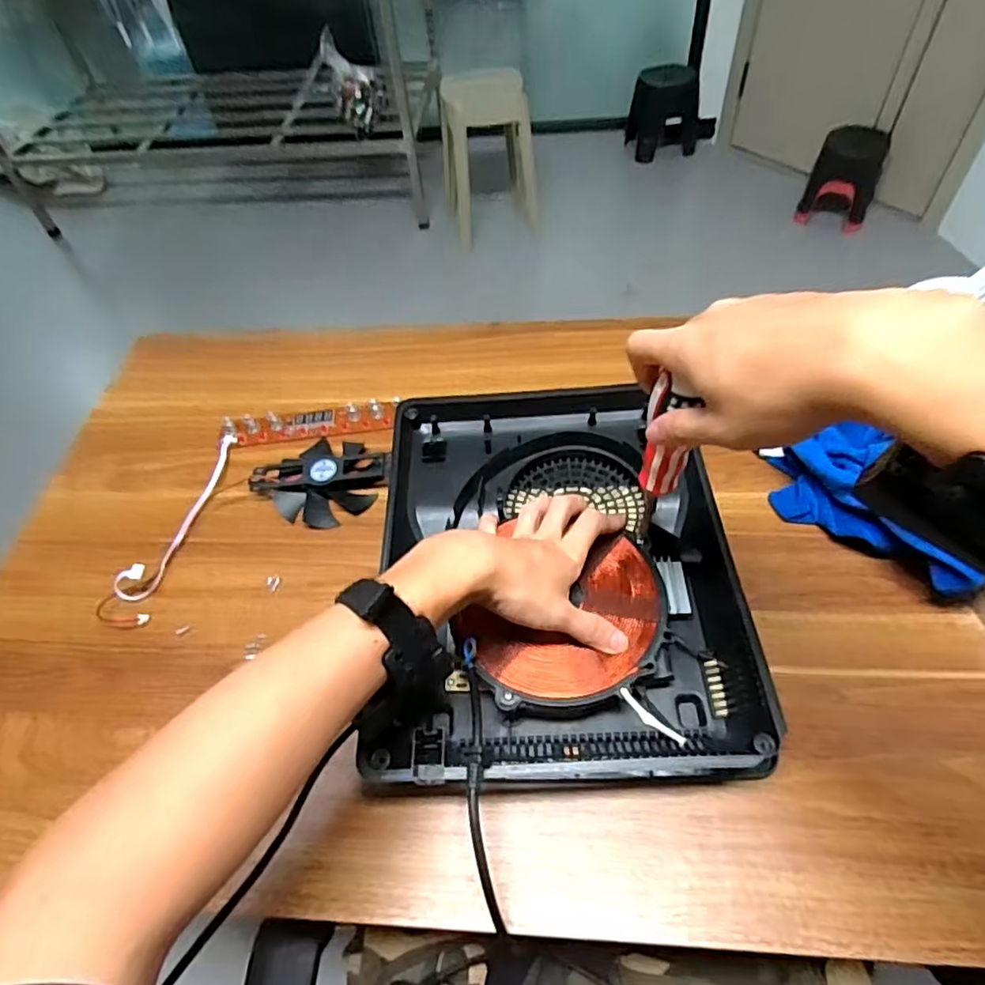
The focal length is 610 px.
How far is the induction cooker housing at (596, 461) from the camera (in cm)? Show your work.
Edge pixels: (358, 738), (782, 738)
Actual size ≈ 35.2 cm
Apparent size = 782 - 358 = 424 px
Distance = focal length * actual size / apparent size = 610 * 35.2 / 424 = 50.6 cm
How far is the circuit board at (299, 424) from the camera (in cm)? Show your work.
Edge pixels: (221, 434), (394, 413)
Actual size ≈ 18.6 cm
Apparent size = sqrt((394 - 221)^2 + (434 - 413)^2) = 174 px
Distance = focal length * actual size / apparent size = 610 * 18.6 / 174 = 65.2 cm
